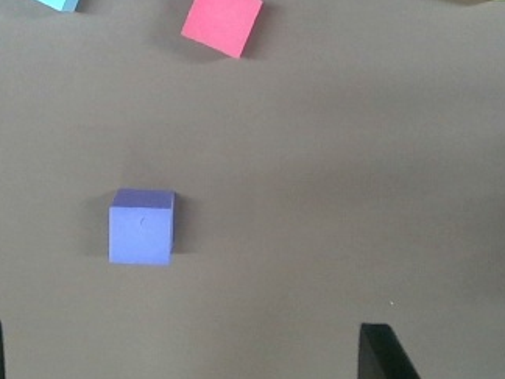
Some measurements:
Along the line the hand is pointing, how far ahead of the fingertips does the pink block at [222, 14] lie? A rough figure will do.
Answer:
Approx. 41 centimeters
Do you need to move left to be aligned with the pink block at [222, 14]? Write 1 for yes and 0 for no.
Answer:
0
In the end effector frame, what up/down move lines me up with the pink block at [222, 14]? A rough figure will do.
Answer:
Up: 13 centimeters
